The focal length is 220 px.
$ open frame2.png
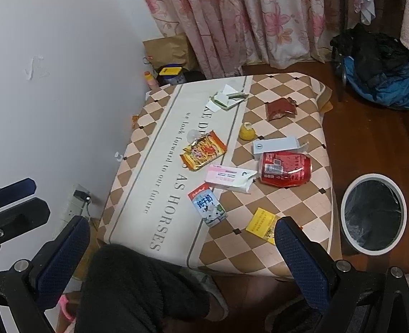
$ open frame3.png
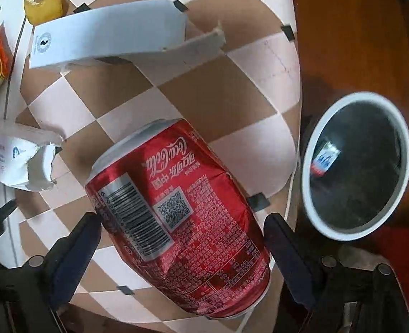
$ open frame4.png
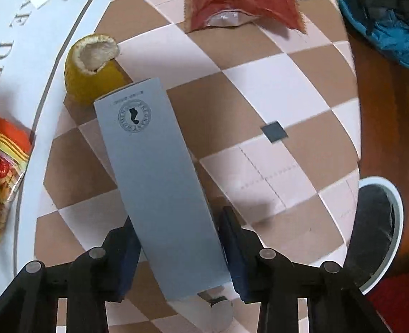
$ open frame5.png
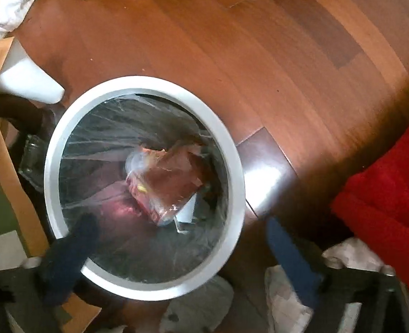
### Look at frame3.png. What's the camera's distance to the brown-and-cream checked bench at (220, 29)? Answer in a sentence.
The range from the camera to the brown-and-cream checked bench at (220, 29) is 12.8cm.

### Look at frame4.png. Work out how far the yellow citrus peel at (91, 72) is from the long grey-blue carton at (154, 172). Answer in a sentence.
The real-world distance between the yellow citrus peel at (91, 72) and the long grey-blue carton at (154, 172) is approximately 7.2cm.

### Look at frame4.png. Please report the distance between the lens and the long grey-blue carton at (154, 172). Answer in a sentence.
The distance from the camera to the long grey-blue carton at (154, 172) comes out to 9.7cm.

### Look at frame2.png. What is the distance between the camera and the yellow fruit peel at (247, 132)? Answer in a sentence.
Along the camera's viewing axis, the yellow fruit peel at (247, 132) is 55.7cm out.

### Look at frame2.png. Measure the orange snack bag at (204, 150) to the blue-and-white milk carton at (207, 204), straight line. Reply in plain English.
Straight-line distance, the orange snack bag at (204, 150) to the blue-and-white milk carton at (207, 204): 14.7cm.

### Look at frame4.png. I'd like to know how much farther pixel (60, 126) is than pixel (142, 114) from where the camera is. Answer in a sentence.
Taking pixel (142, 114) as the reference, pixel (60, 126) is farther away by 3.2cm.

